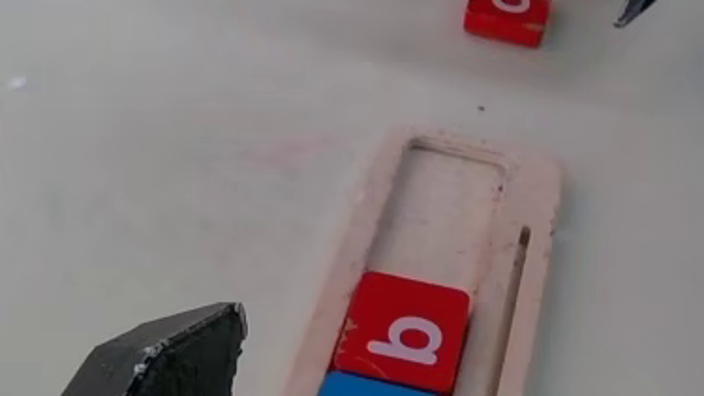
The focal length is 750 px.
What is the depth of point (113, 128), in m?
0.234
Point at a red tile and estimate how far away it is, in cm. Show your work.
Position in the image: (404, 323)
Opposite edges: (346, 317), (463, 345)
Size in pixels = √((463 - 346)² + (345 - 317)²) = 120 px
True size ≈ 3.1 cm
Depth = focal length · true size / size in pixels = 750 · 3.1 / 120 = 19.4 cm
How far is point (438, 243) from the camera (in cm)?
21.7
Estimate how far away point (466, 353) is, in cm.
19.6
